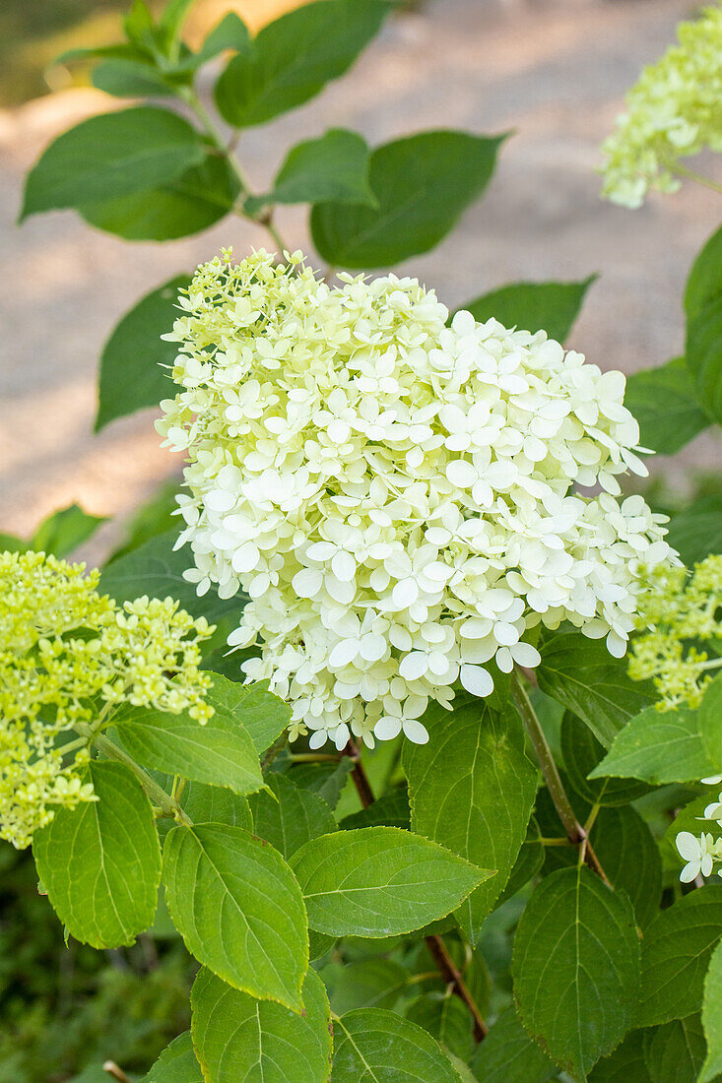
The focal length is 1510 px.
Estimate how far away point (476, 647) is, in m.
0.503
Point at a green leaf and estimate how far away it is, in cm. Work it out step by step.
Pixel: (473, 794)
Edge pixels: (466, 703), (475, 943)
Size in the image = sqrt((475 - 466)**2 + (943 - 703)**2) = 240 px
Actual size ~ 8.5 cm
Depth = focal length * actual size / size in the image = 1510 * 8.5 / 240 = 53.5 cm
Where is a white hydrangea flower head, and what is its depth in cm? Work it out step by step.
Pixel: (397, 489)
Edge pixels: (171, 334), (623, 650)
Size in the image = sqrt((623 - 171)**2 + (650 - 334)**2) = 552 px
Actual size ~ 18.6 cm
Depth = focal length * actual size / size in the image = 1510 * 18.6 / 552 = 50.9 cm
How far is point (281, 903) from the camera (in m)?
0.474
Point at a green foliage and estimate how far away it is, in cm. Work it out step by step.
Pixel: (102, 860)
Edge pixels: (98, 946), (106, 765)
Size in the image = sqrt((106 - 98)**2 + (946 - 765)**2) = 181 px
Actual size ~ 5.6 cm
Depth = focal length * actual size / size in the image = 1510 * 5.6 / 181 = 46.7 cm
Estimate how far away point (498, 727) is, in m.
0.540
